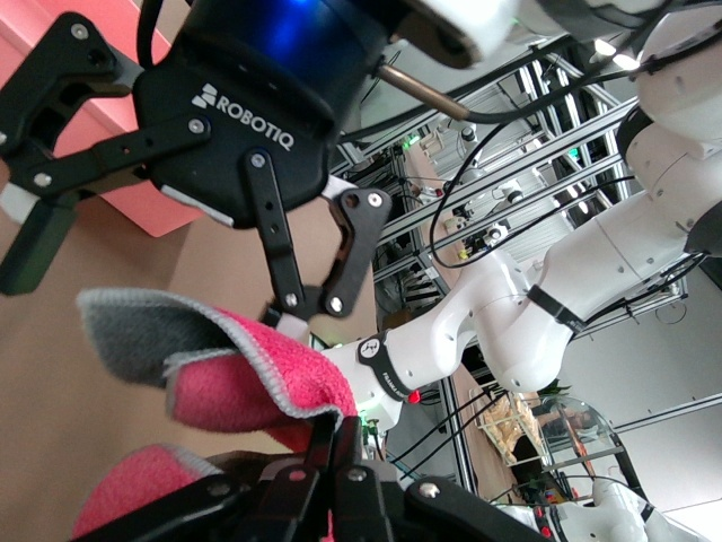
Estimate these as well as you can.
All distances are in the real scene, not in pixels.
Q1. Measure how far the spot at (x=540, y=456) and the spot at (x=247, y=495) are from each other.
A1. Approximately 1911 millimeters.

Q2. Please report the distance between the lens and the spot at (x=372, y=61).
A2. Approximately 211 millimeters.

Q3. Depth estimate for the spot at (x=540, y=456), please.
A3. Approximately 1743 millimeters.

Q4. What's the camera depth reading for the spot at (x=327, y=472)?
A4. Approximately 126 millimeters.

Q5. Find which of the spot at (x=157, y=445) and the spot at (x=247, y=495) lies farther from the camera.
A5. The spot at (x=157, y=445).

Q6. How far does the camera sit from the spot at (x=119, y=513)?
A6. Approximately 138 millimeters.

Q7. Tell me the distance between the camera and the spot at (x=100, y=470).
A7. Approximately 392 millimeters.

